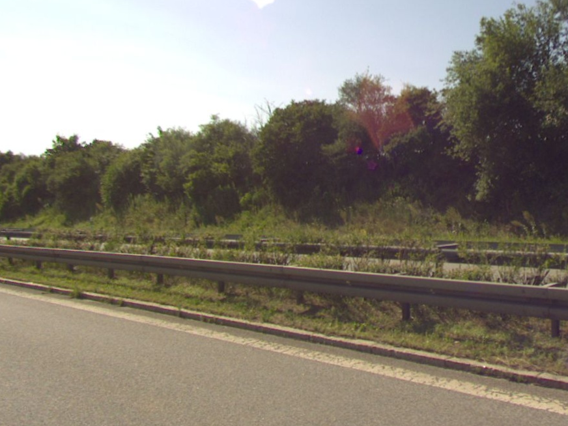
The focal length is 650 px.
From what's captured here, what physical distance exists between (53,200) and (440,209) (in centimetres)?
5154

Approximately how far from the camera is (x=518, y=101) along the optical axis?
24.7 metres

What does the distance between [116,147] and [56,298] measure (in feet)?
184

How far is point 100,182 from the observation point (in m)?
61.7

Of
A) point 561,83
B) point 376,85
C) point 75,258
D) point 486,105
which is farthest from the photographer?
point 376,85

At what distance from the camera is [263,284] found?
9.23 metres

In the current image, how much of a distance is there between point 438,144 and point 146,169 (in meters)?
29.6

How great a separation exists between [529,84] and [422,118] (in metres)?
6.94

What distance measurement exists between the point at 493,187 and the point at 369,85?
1109 cm

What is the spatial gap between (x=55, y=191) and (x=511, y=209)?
1920 inches

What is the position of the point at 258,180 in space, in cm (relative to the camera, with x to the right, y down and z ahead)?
(-151, -213, 4430)

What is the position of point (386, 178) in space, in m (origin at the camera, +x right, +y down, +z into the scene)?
(5.64, -1.87, 35.31)

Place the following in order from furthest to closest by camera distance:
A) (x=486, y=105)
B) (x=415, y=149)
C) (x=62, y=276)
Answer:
(x=415, y=149) > (x=486, y=105) > (x=62, y=276)

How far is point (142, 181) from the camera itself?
186 feet

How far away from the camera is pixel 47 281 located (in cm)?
1470

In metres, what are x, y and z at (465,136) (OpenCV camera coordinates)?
(7.43, -3.06, 25.85)

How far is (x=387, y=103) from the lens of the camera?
3585 centimetres

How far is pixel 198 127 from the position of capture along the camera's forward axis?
50.4m

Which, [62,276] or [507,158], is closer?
[62,276]

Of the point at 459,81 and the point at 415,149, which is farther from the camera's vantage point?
the point at 415,149

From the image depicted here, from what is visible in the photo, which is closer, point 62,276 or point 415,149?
point 62,276

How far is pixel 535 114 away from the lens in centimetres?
2362

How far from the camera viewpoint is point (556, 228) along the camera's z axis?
2348 cm
